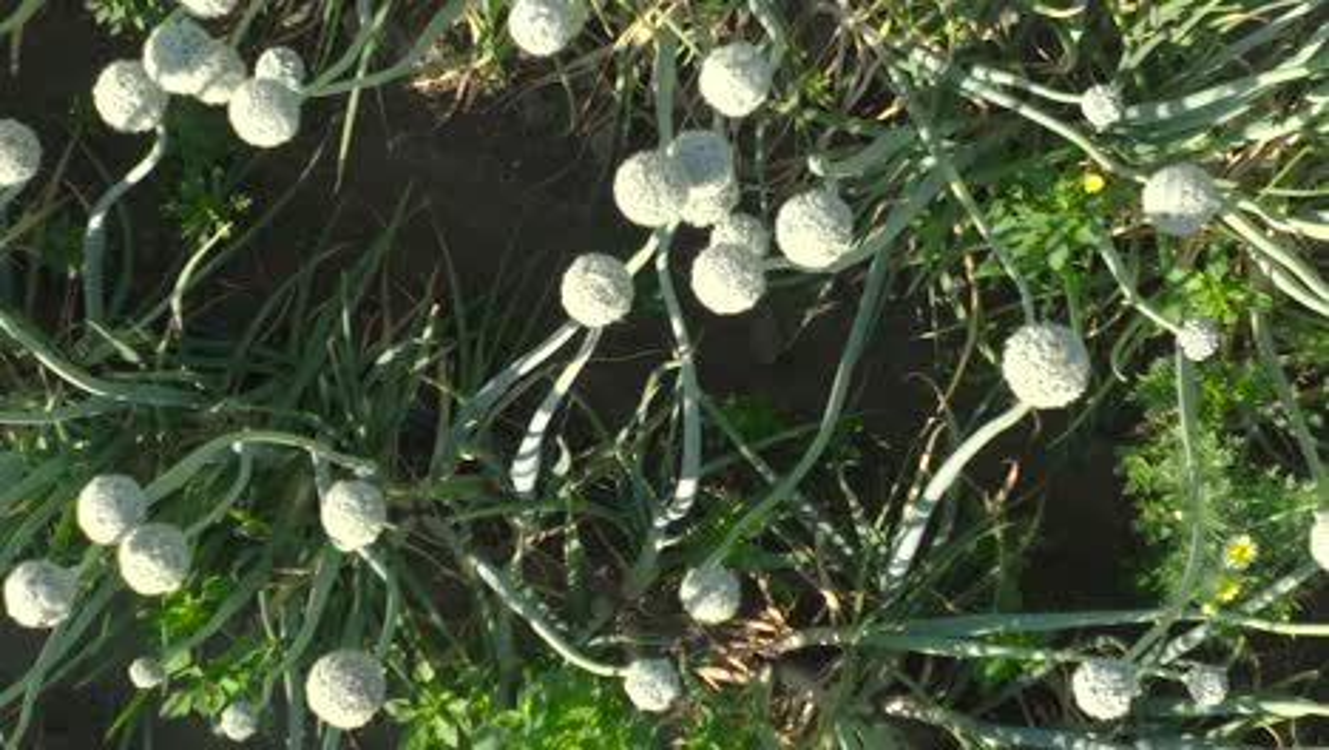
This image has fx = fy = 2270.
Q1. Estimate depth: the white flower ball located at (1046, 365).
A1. 1.51m

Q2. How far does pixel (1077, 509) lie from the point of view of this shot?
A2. 2.08m

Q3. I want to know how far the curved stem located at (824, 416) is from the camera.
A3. 1.88m

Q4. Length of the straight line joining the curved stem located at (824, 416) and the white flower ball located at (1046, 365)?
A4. 0.39m

